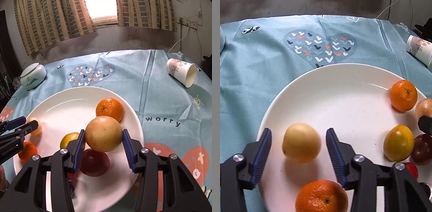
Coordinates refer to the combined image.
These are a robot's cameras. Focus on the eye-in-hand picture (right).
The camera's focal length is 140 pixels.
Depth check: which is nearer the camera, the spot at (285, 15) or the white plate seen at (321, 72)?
The white plate seen at (321, 72).
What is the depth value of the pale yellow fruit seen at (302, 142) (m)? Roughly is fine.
0.12m.
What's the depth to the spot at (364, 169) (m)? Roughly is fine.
0.08m.
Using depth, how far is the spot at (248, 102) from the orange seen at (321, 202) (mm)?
152mm.
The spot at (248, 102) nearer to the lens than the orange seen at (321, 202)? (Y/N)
N.
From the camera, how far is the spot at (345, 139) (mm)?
169mm.
